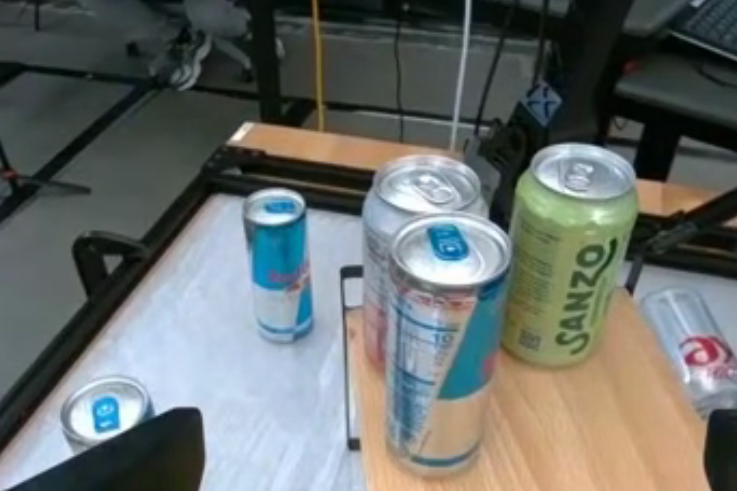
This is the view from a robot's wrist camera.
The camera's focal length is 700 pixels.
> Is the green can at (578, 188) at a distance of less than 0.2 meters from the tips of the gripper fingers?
No.
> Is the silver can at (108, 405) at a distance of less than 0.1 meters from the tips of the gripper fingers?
No.
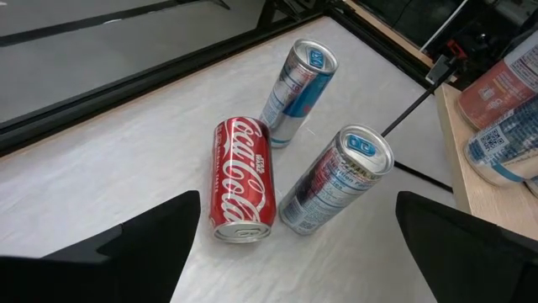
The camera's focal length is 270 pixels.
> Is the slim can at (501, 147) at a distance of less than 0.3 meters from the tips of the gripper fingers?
Yes.
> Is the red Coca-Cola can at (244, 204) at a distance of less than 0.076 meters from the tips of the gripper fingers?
No.
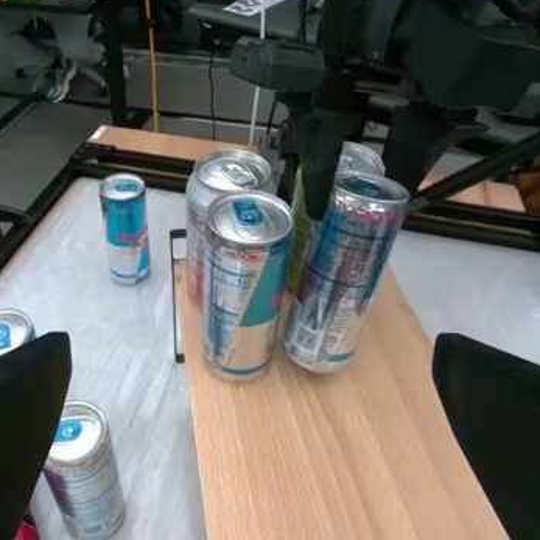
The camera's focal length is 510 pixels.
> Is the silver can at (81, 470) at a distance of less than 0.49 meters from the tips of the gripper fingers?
Yes.
